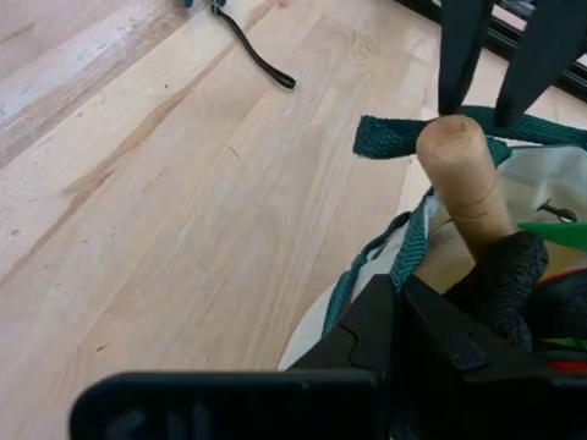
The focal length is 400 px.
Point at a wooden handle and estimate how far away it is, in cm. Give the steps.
Pixel: (453, 152)
Endpoints: (441, 199), (494, 170)
Size in pixels = √((494 − 441)² + (199 − 170)²) = 60 px
Actual size ≈ 1.6 cm
Distance from the camera = focal length × actual size ÷ size in pixels = 400 × 1.6 ÷ 60 = 10.7 cm
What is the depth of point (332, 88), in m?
0.379
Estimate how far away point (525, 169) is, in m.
0.147
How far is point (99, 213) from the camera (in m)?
0.230
